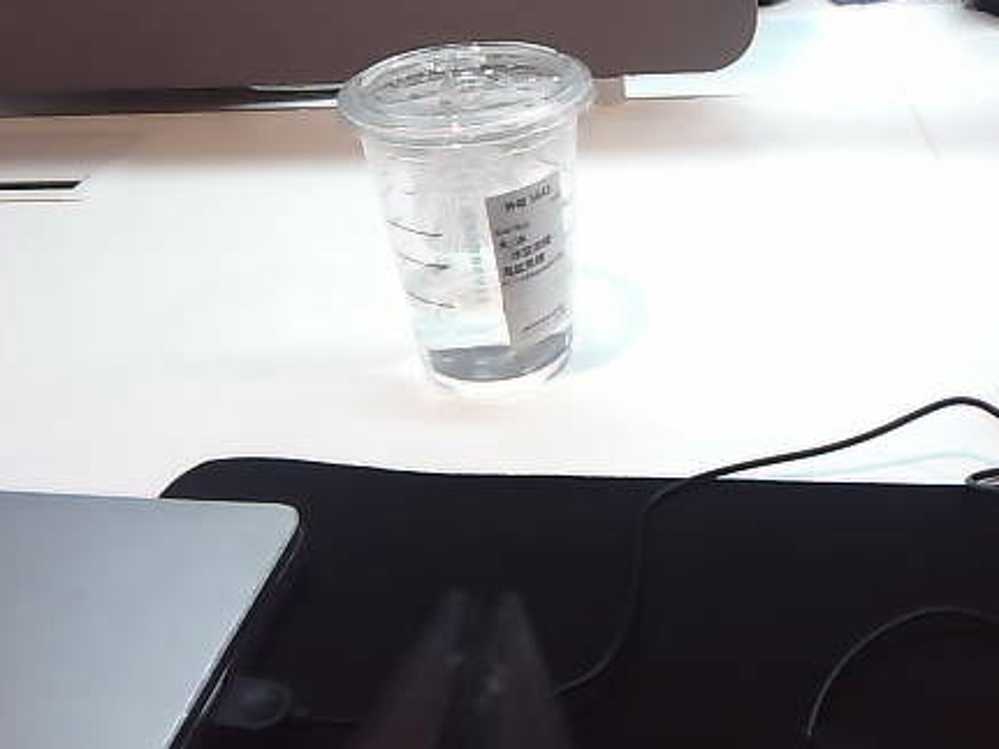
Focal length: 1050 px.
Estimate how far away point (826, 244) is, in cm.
52.7
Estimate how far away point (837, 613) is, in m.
0.305
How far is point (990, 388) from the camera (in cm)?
41.0
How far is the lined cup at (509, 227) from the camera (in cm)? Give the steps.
Physical size ~ 13.5 cm
Edge pixels: (450, 45), (555, 365)
Size in pixels = sqrt((555 - 450)**2 + (365 - 45)**2) = 337 px
Depth = focal length * physical size / size in pixels = 1050 * 13.5 / 337 = 42.1 cm
